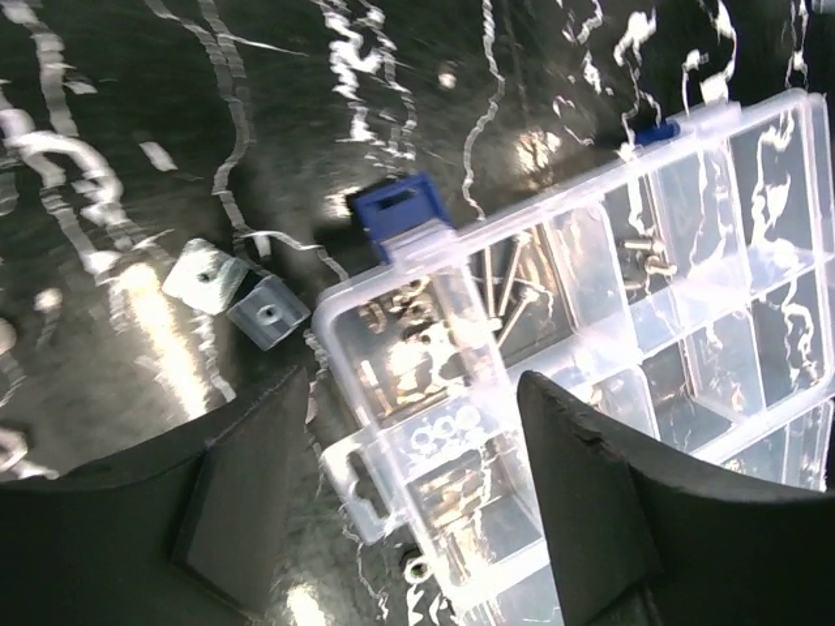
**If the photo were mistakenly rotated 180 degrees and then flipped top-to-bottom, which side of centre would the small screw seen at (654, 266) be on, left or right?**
left

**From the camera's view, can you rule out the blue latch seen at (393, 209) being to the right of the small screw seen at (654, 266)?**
yes

